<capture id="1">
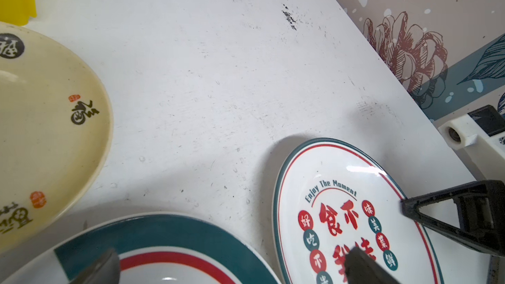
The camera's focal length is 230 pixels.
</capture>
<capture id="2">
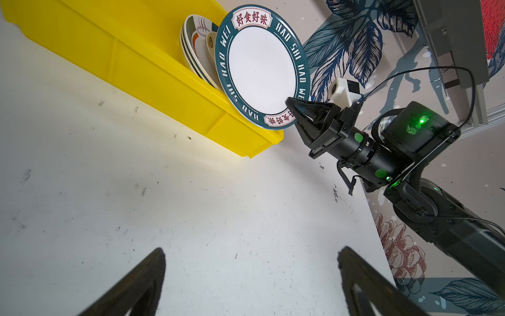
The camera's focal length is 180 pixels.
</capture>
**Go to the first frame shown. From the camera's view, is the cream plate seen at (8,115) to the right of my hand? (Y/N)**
N

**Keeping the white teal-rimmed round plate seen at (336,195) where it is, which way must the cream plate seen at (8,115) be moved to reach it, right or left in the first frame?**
Right

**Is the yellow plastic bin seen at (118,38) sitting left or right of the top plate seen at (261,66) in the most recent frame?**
Left

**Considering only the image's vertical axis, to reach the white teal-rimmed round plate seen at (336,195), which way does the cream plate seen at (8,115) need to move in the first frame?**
Down

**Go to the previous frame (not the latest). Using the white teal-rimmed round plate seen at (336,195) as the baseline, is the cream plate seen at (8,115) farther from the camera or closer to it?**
Closer

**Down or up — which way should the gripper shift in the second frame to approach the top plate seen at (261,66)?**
Up

